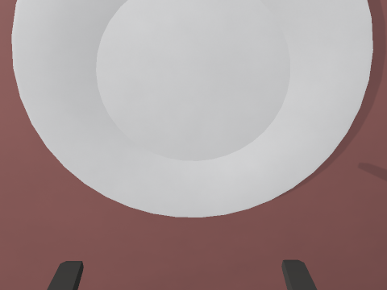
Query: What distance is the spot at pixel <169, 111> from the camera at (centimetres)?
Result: ~28.7 cm
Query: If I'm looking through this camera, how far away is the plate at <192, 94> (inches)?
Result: ~11.0 in
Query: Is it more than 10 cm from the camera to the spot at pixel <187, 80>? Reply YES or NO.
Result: YES
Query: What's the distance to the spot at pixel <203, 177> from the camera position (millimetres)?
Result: ~317 mm
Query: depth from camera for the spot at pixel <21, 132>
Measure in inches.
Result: ~11.8 in
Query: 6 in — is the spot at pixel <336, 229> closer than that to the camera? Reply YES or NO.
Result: NO
